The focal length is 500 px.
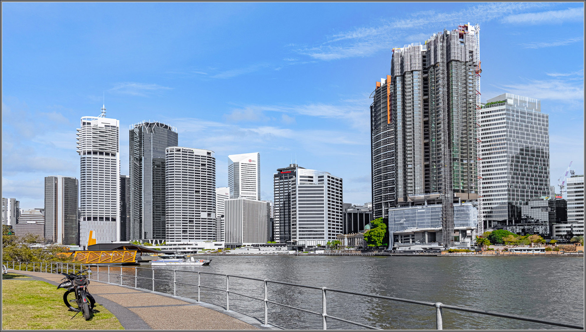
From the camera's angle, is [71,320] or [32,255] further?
[32,255]

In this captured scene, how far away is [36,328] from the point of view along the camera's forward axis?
1573cm

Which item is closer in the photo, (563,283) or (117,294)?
(117,294)

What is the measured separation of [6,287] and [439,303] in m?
24.9

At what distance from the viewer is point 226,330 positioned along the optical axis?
14383mm

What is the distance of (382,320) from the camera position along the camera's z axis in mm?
35281

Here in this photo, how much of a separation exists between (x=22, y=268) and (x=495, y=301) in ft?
160

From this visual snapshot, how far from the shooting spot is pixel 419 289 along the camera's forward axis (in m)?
60.4

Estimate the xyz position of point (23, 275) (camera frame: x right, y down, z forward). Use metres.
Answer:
(-21.19, 8.58, 39.06)

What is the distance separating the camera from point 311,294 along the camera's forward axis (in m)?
51.3

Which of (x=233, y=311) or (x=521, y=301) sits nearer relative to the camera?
(x=233, y=311)

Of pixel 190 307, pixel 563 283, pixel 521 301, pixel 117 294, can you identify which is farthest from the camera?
pixel 563 283

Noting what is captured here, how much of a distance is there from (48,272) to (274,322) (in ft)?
100

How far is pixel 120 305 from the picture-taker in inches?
803

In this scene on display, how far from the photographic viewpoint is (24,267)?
170 feet

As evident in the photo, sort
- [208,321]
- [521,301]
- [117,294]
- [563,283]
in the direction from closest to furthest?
[208,321] → [117,294] → [521,301] → [563,283]

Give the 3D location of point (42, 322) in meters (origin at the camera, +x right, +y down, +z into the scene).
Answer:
(-8.46, 5.28, 16.78)

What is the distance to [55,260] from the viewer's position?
67.8 m

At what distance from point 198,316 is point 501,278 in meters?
70.3

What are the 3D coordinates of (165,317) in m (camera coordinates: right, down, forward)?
(-4.38, 5.22, 17.14)

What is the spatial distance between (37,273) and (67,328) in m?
31.0

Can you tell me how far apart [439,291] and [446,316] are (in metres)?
21.7

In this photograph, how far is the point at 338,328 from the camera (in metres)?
33.1
